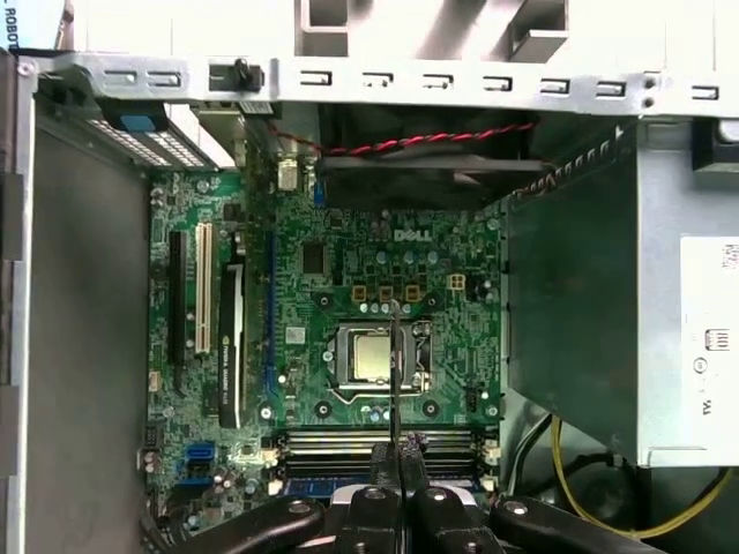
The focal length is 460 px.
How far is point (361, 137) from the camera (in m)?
0.183
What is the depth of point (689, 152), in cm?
18.5
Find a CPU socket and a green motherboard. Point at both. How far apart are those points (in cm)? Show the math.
CPU socket: at (358, 352), depth ≈ 31.3 cm
Green motherboard: at (325, 274), depth ≈ 31.9 cm
Difference in the image plane ≈ 5.9 cm
Depth difference = 31.9 − 31.3 = 0.6 cm
Distance = √(difference in the image plane² + depth difference²) = √(5.9² + 0.6²) = 5.9 cm
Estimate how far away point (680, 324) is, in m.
0.185
